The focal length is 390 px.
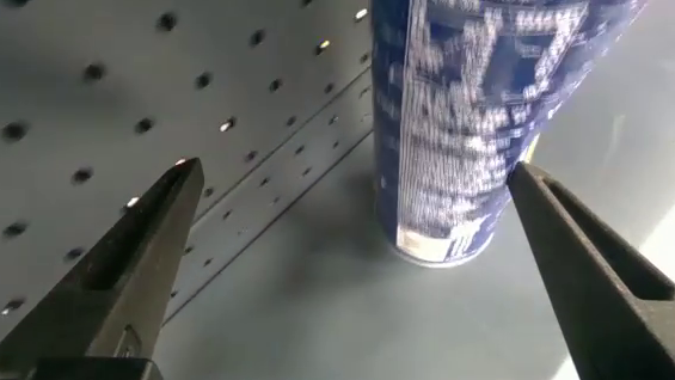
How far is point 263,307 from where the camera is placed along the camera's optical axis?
21.2cm

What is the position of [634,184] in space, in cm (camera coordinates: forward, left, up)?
(22.3, -16.6, 0.3)

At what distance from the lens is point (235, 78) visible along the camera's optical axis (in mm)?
139

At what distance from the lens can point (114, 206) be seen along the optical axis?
13.4 cm

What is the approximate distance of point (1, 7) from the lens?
80 mm

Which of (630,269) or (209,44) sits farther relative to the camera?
(209,44)

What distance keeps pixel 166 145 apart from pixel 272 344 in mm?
122

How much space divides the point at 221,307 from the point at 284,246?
48 mm

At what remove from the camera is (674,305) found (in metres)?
0.077

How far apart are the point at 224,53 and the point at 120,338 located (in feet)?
0.303

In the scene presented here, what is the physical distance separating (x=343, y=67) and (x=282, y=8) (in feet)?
0.173

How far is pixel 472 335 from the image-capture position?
19.7 cm

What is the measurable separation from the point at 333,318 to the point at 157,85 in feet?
0.476

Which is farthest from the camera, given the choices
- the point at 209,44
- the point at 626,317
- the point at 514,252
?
the point at 514,252

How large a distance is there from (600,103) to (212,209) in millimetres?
238

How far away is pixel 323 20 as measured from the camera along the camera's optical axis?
15.4cm

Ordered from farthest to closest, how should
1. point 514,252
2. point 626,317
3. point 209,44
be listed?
point 514,252 > point 209,44 > point 626,317

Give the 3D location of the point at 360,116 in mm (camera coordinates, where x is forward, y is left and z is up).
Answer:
(225, -13, 42)

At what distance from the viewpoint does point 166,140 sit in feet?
0.437

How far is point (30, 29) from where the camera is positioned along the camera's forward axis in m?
0.085

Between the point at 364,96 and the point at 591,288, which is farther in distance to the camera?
the point at 364,96

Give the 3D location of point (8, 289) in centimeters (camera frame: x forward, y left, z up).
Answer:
(12.3, 10.8, -3.3)

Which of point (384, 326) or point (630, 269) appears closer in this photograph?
point (630, 269)
